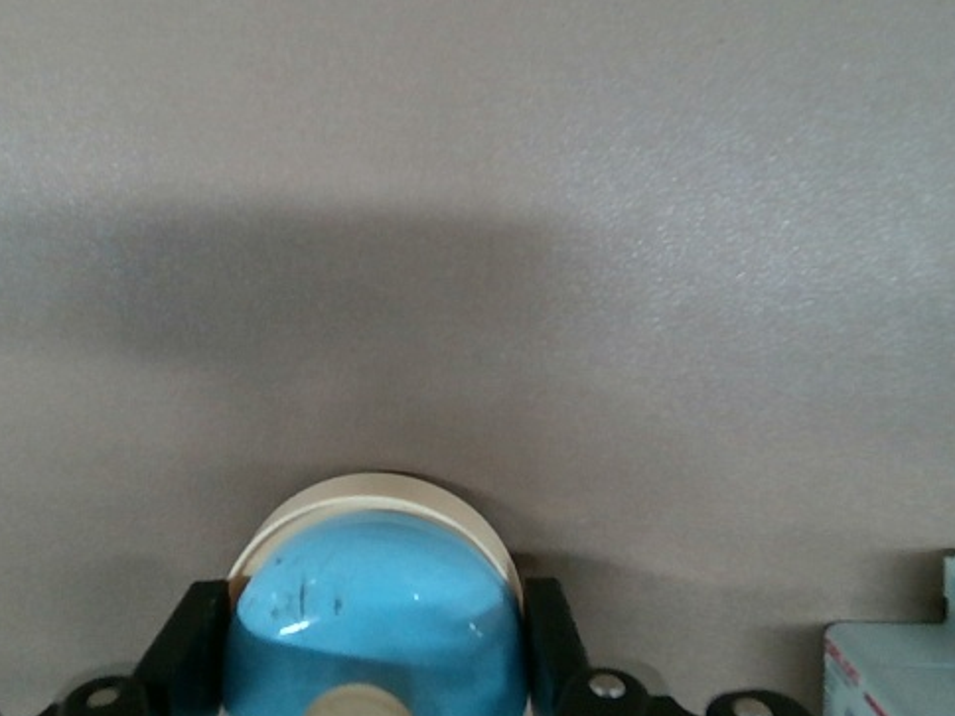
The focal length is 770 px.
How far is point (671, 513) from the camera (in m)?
0.161
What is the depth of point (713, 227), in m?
0.154
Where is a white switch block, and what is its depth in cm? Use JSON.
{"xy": [952, 679], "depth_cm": 14.1}
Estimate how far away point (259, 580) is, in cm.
13.9
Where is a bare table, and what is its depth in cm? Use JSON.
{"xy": [421, 95], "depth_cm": 15.7}
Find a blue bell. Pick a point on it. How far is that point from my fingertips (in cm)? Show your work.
Where the fingertips would meet: at (374, 612), depth ~ 16.4 cm
Blue bell: at (381, 620), depth ~ 12.9 cm
Ahead = object depth - fingertip depth = 12.9 - 16.4 = -3.5 cm
Right of the fingertips ~ 0.4 cm
Down from the fingertips ~ -1.1 cm
Distance = sqrt(ahead**2 + right**2 + down**2) = sqrt((-3.5)**2 + 0.4**2 + (-1.1)**2) = 3.7 cm
